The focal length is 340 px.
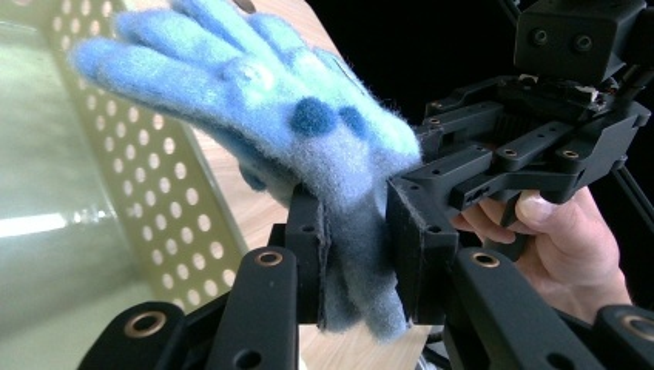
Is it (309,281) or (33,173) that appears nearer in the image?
(309,281)

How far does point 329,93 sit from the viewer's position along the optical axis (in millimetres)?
102

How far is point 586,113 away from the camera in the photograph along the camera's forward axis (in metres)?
0.150

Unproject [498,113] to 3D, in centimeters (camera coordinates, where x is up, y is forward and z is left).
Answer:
(3.8, 17.4, -9.0)

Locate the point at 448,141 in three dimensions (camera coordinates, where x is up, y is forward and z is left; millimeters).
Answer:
(22, 166, -60)

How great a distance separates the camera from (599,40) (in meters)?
0.147

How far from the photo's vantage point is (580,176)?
13.5 cm

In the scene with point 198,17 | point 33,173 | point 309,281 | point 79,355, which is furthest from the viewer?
point 33,173

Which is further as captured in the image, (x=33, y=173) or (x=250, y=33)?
(x=33, y=173)

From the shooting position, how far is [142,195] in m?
0.191

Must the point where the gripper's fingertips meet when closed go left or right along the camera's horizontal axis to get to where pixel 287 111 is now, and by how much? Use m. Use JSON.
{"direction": "left", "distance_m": 0.020}

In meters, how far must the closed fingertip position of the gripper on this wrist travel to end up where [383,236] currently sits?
0.023

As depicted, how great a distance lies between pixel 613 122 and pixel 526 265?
0.106 metres

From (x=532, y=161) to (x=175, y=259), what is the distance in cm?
18.1

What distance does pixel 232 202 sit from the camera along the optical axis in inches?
11.05

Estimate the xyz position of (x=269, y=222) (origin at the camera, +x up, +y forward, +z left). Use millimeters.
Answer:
(-34, 302, 52)

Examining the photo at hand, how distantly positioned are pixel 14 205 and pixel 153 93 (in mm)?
154

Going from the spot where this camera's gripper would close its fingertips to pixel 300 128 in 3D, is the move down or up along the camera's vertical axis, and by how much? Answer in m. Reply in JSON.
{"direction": "up", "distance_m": 0.022}

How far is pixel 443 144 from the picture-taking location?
6.50 inches

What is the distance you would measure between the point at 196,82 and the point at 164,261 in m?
0.140

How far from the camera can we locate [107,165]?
20.4cm

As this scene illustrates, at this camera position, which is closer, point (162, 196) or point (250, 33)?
point (250, 33)

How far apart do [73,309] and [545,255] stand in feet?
0.856

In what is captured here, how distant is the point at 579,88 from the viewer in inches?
6.36

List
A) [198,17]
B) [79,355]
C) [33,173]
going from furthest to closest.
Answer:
[33,173]
[79,355]
[198,17]

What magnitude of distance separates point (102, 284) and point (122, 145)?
0.259 feet

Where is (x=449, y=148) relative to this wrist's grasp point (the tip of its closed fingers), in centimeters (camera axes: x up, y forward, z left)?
(2.5, 5.1, -5.1)
